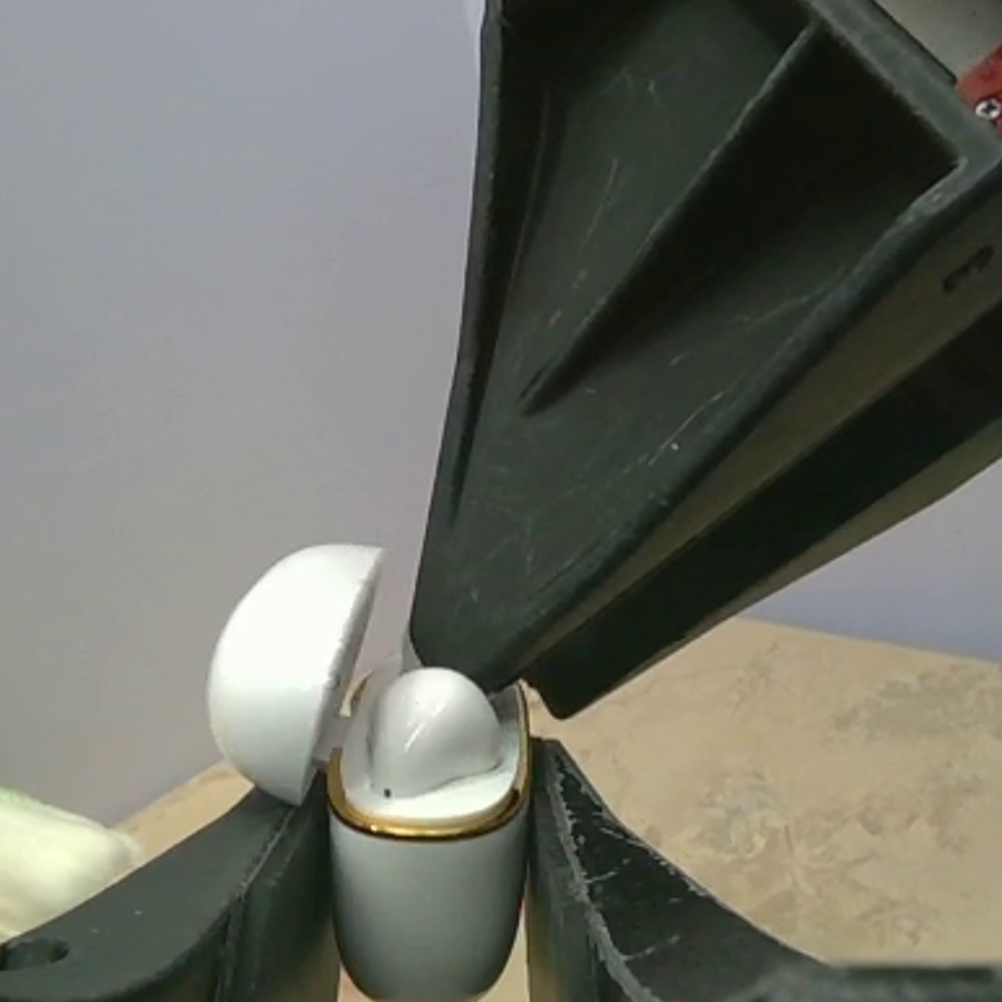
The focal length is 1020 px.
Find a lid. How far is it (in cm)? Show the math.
Position in the image: (284, 660)
Opposite edges: (216, 646), (347, 679)
Size in the image = sqrt((347 - 216)**2 + (679 - 646)**2) = 135 px
Real size ~ 1.5 cm
Depth = focal length * real size / size in the image = 1020 * 1.5 / 135 = 11.3 cm
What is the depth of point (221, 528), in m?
0.73
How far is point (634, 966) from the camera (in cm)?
7.2
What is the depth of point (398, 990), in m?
0.12
